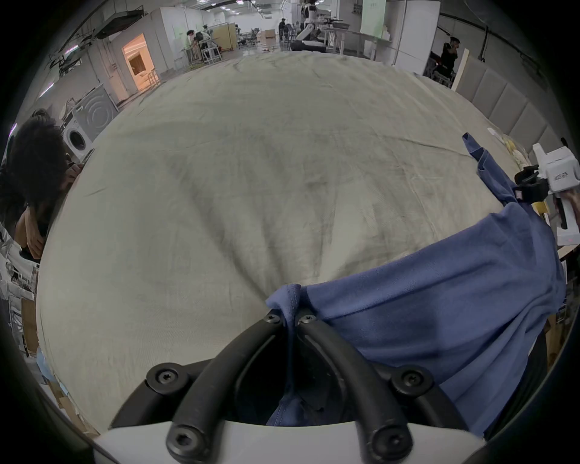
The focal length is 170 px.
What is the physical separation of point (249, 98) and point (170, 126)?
12.6cm

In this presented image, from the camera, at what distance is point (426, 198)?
0.12 m

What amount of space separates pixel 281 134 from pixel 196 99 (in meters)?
0.24

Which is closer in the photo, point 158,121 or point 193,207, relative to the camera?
point 193,207

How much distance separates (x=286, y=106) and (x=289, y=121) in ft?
0.14

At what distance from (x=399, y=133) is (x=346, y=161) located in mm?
108

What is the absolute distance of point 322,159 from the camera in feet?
0.44

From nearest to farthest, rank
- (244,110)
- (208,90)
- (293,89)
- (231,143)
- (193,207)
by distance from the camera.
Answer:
1. (193,207)
2. (231,143)
3. (244,110)
4. (293,89)
5. (208,90)

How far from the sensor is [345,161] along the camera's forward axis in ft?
0.44

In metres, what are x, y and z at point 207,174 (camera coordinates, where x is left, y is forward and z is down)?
(0.071, 0.132, -0.050)

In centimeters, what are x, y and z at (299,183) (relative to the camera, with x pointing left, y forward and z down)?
(-0.7, 12.5, -3.6)

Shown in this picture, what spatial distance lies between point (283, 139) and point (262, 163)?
1.48 inches

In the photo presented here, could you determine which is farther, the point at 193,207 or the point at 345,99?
the point at 345,99

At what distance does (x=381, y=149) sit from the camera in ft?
0.47

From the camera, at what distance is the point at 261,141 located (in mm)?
147

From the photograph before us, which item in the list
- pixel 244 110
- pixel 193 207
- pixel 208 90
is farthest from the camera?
pixel 208 90

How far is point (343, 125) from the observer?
159mm

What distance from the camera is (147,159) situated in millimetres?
154

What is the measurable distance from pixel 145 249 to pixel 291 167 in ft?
0.45

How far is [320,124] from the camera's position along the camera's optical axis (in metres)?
0.16

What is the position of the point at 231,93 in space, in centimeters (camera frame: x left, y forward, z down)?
(9.9, 21.6, -23.4)

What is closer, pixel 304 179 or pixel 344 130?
pixel 304 179

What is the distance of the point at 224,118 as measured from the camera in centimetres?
17.3
